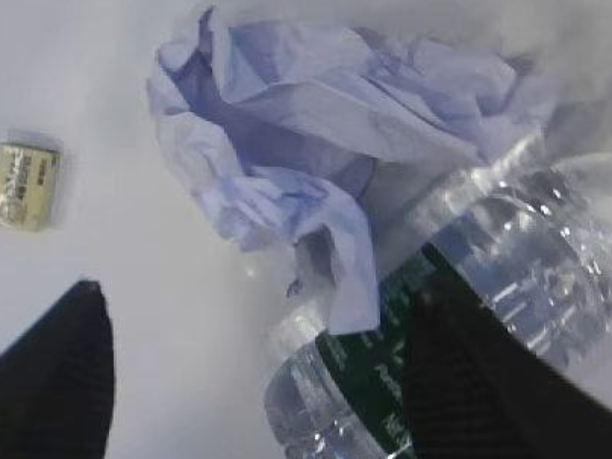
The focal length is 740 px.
Suppose a robot must pull the bottle at (x=558, y=247), not push it, so it ends up further off-centre in the image. Which side of the bottle at (x=558, y=247) should the gripper hold, left or right?
right
In the camera image, which side of the bottle at (x=558, y=247), left or right, is the one farther from the gripper?
right
